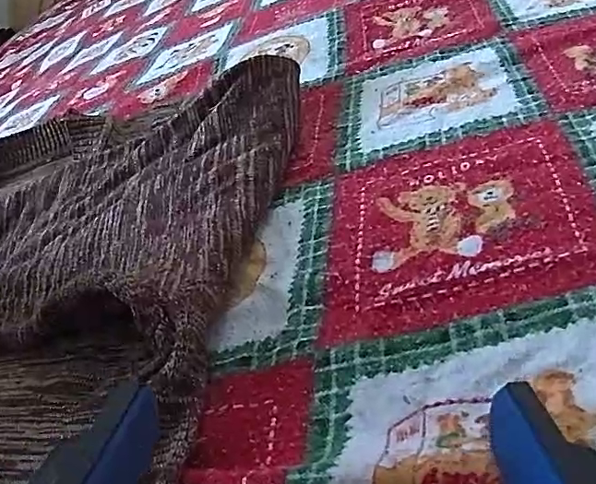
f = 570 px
nearer of the point at 15,455 and the point at 159,128: the point at 15,455
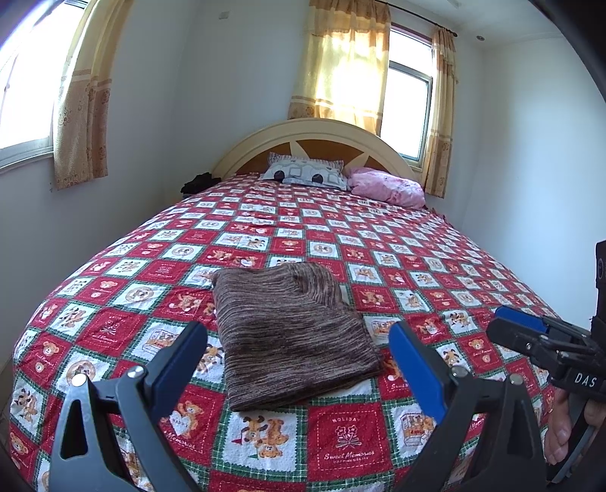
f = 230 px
nearer of the point at 159,137 and the point at 244,217: the point at 244,217
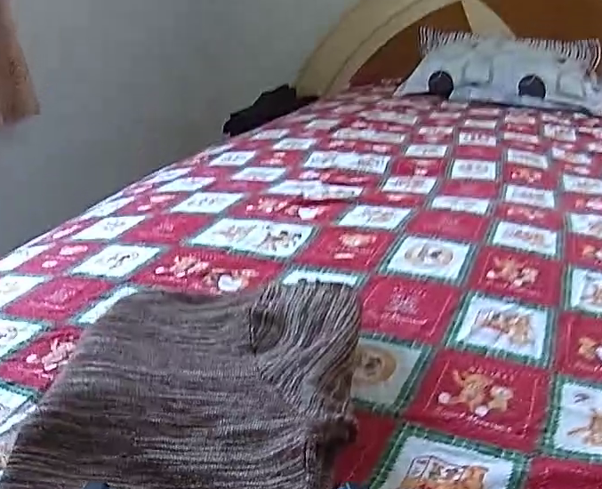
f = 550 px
nearer of the point at 175,156 and the point at 59,48: the point at 59,48
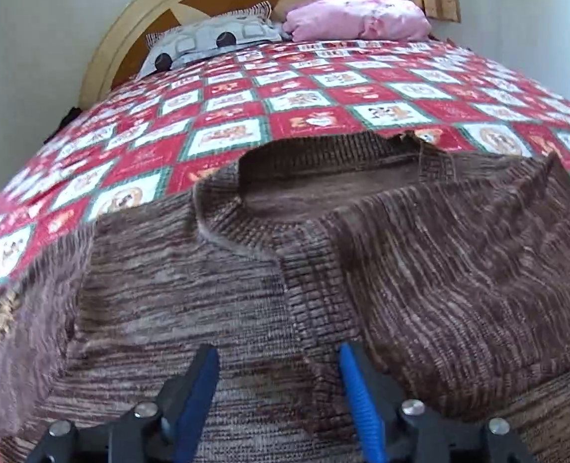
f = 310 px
nearer of the point at 98,99 and the point at 318,317: the point at 318,317
